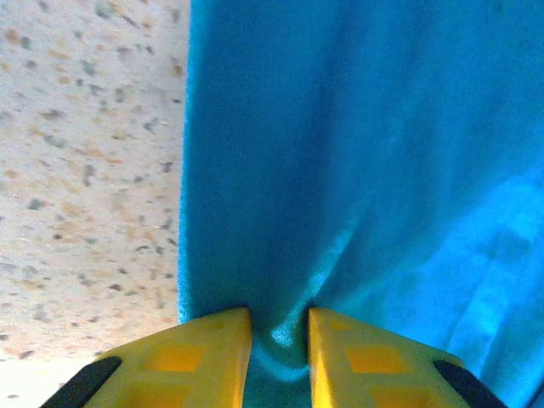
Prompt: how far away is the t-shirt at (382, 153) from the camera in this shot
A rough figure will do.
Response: 8 cm.

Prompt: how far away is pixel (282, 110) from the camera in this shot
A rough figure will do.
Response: 8 cm.

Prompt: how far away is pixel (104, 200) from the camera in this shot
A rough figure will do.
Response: 8 cm.

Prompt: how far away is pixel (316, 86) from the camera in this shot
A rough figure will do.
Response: 8 cm.

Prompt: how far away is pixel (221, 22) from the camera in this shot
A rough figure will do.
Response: 7 cm.

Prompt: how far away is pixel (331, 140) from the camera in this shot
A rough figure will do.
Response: 8 cm.

